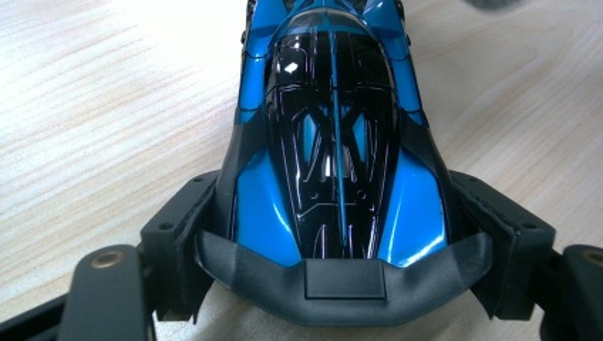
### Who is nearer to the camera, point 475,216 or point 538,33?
The nearer one is point 475,216.

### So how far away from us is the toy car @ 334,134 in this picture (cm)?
7.4 centimeters, roughly.

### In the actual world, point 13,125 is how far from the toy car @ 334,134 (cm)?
Just about 14.0 centimeters.

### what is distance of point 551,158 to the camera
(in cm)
It's 12.2 centimeters away.

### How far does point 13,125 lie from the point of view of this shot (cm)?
12.8 centimeters from the camera.

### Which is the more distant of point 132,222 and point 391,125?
Point 132,222 sits farther back.

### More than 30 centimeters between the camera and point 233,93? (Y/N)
N

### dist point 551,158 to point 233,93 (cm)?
I'd say 13.4 centimeters.

